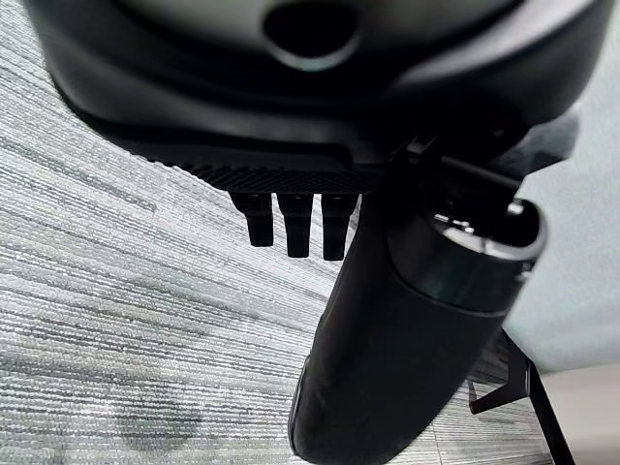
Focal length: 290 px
Q1. Determine whether pixel (168, 47) is positioned at a distance of less than 7 centimeters from the camera. (Y/N)
A1. Y

Q2. how far away is pixel (267, 164) from pixel (248, 132)
A rough figure will do.
A2. 1 centimeter

Q3. distance camera pixel (395, 295)
A rough figure will do.
A3. 6 centimeters

